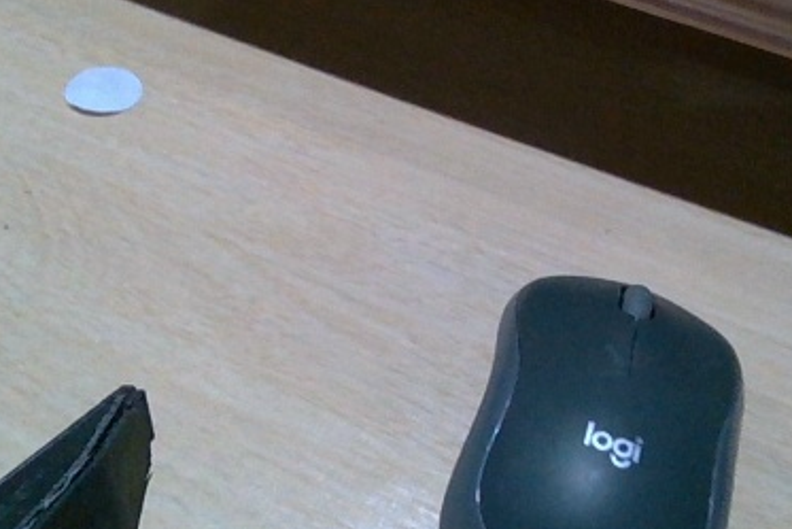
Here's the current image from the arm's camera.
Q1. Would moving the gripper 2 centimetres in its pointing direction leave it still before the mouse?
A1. Yes

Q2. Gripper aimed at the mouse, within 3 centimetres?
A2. No

